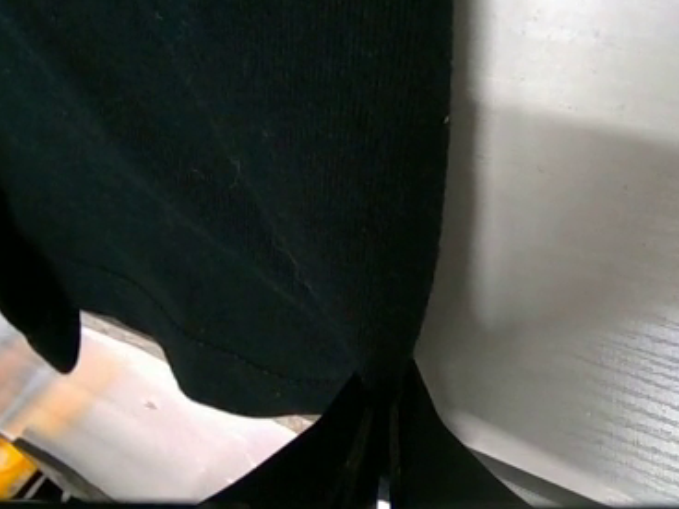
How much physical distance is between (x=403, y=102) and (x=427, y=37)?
0.035 ft

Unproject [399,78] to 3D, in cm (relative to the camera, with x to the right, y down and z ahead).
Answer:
(0.8, -2.2, 9.0)

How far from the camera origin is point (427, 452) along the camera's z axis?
0.297 feet

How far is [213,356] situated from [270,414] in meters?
0.02

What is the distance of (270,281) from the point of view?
150 millimetres

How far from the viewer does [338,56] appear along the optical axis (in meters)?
0.09

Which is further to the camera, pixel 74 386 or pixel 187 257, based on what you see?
pixel 74 386

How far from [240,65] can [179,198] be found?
49 millimetres

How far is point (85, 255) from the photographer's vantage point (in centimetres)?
21.0

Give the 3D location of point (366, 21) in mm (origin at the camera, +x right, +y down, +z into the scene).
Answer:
(3, -28, 87)

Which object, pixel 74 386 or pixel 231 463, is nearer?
pixel 231 463

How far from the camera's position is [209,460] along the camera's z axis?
1.041 ft

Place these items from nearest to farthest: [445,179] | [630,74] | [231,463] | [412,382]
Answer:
[630,74], [445,179], [412,382], [231,463]

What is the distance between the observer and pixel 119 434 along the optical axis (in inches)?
15.78

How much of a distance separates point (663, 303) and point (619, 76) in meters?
0.04

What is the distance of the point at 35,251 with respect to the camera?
23.2 centimetres

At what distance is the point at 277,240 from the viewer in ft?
0.46

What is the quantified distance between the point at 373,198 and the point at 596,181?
0.04 m

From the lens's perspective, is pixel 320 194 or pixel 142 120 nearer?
pixel 320 194

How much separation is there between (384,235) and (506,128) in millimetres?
31

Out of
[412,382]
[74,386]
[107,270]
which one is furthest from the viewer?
[74,386]

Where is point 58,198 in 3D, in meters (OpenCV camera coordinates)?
(-0.071, -0.014, 0.193)

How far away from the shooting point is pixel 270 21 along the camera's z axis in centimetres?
9.7
